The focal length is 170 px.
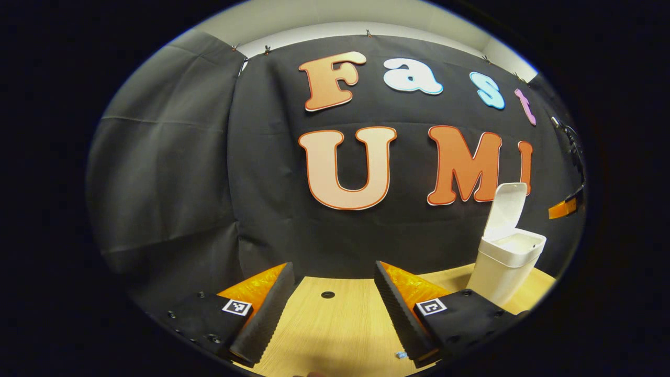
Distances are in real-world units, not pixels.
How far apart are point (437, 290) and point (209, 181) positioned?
2.087ft

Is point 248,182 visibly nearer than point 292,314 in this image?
No

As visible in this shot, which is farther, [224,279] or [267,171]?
[267,171]

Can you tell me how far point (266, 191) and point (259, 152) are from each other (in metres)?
0.18

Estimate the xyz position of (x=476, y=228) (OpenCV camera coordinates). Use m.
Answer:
(0.558, 0.163, 0.477)

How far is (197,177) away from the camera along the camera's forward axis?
40.8cm

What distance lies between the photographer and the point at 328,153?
56.6 cm

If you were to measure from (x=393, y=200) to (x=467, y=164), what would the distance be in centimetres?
30.8

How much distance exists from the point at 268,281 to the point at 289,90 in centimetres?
72.8

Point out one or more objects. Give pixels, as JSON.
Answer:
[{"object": "bin", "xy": [505, 262]}, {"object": "lid", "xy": [506, 207]}, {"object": "bare worktop", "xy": [335, 324]}]

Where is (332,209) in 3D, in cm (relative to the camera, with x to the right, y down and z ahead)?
(-1.0, 6.9, 60.5)

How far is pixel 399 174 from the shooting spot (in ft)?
1.69

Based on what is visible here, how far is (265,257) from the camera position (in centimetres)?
61.8

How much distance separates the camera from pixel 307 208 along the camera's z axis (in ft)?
2.07

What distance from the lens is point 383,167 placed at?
1.703 feet

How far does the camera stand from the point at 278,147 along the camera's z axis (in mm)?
629

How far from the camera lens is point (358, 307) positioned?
45.7 cm
